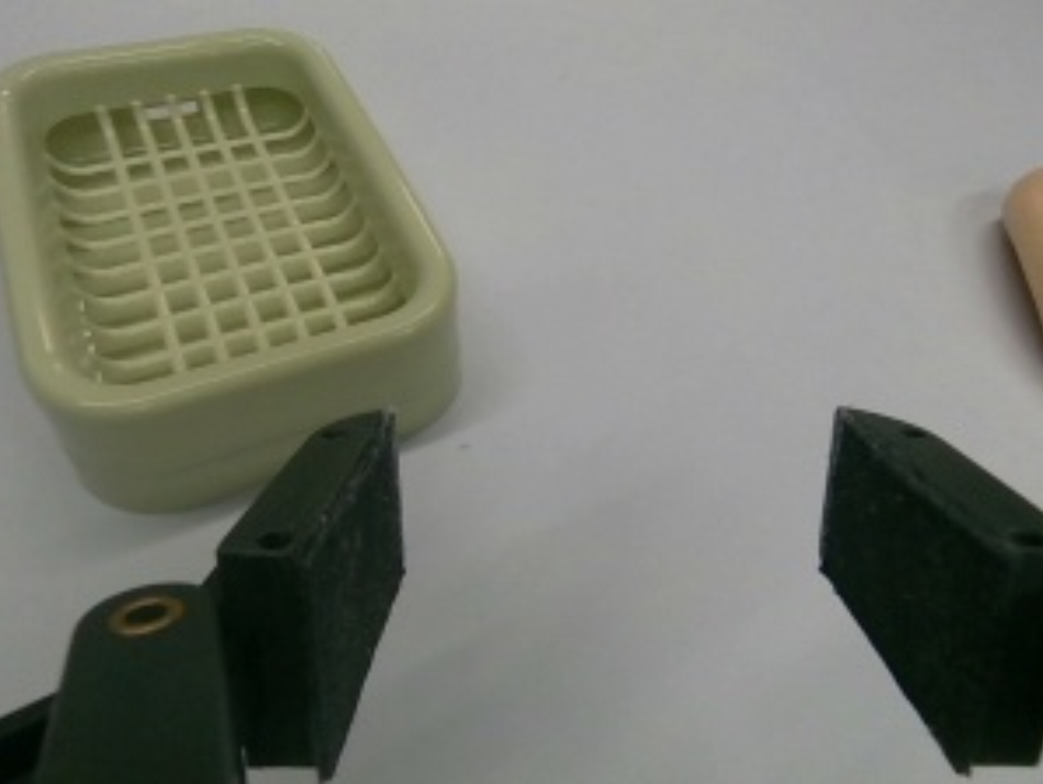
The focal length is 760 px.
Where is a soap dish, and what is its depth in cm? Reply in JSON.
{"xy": [229, 267], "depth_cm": 17.6}
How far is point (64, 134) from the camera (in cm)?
19.4
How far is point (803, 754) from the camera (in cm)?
14.2
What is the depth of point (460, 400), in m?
0.182
